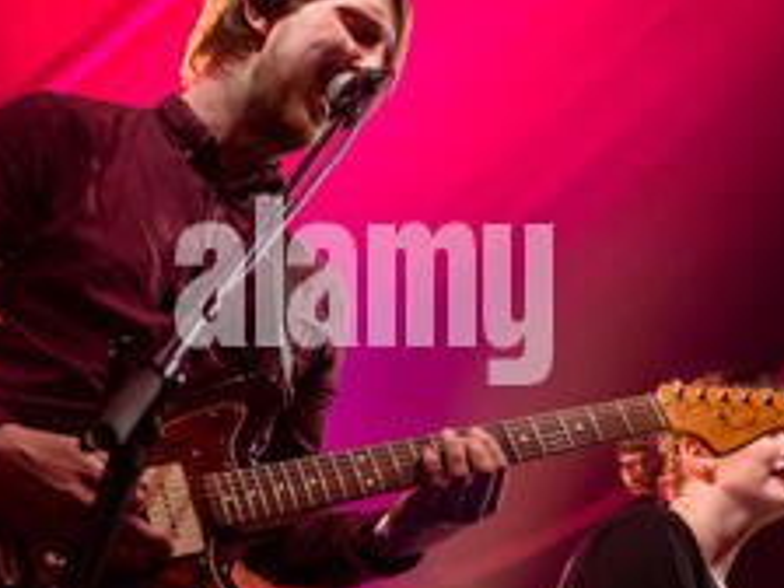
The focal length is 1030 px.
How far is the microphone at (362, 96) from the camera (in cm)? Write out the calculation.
Edges: (325, 90), (387, 90)
Physical size across the view ≈ 11.2 cm
Size in the image = 387 − 325 = 62 px
Distance from the camera = focal length × physical size / size in the image = 1030 × 11.2 / 62 = 186.1 cm
